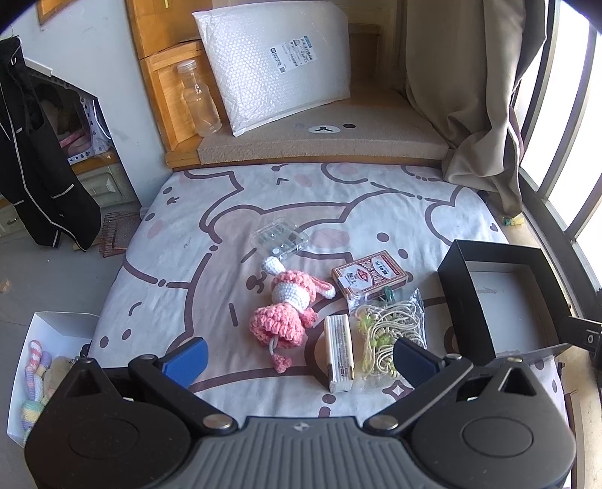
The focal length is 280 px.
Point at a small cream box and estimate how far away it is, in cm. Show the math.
Position in the image: (339, 352)
Edge pixels: (326, 354), (352, 352)
Span in pixels = √((352 - 326)² + (354 - 352)²) = 26 px
Physical span ≈ 2.6 cm
Depth = focal length × physical span / span in pixels = 280 × 2.6 / 26 = 28.0 cm
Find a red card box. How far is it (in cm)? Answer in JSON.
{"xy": [371, 275], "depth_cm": 36.7}
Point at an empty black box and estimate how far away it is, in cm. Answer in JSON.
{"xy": [500, 297], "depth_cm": 36.2}
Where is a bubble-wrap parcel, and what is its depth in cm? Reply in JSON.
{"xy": [275, 64], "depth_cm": 50.5}
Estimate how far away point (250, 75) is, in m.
0.491
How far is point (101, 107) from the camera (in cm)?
42.3
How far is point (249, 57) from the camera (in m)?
0.467
